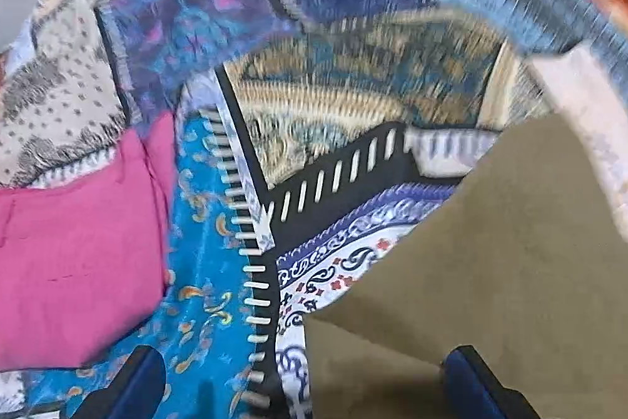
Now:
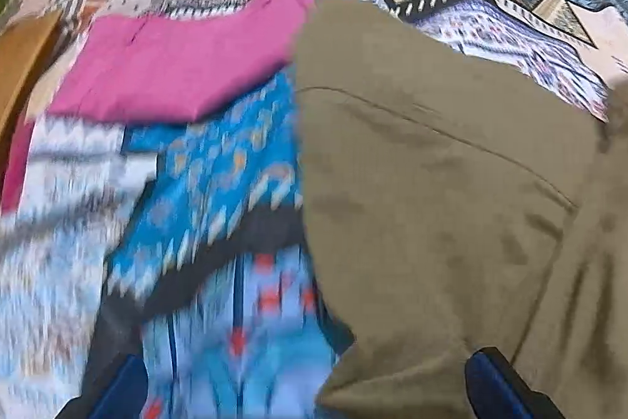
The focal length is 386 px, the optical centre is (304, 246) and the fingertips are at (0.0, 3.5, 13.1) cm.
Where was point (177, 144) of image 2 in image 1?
[74, 394]
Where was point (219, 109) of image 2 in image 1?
[101, 351]
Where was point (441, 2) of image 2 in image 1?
[330, 196]
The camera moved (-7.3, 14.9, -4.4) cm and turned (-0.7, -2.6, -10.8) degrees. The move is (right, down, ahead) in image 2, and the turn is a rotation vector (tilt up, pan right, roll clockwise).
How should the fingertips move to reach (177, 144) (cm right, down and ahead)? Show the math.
Match in image 1: (74, 394)
Lens distortion: too large to triangulate
Depth by eye ≈ 27.6 cm
Right of the camera ≈ -9.7 cm
Down from the camera ≈ -7.8 cm
From the fingertips = (right, down, depth) - fingertips = (-9.7, -7.8, 27.6) - (0.0, 3.5, 13.1) = (-9.7, -11.3, 14.5) cm
If I closed now, would that point be between the fingertips? no
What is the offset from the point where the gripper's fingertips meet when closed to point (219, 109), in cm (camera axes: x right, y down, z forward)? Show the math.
Match in image 1: (101, 351)
Lens distortion: too large to triangulate
Depth by eye ≈ 28.2 cm
Right of the camera ≈ -6.6 cm
Down from the camera ≈ -10.6 cm
From the fingertips = (right, down, depth) - fingertips = (-6.6, -10.6, 28.2) - (0.0, 3.5, 13.1) = (-6.6, -14.1, 15.1) cm
If I closed now, would that point be between the fingertips? no
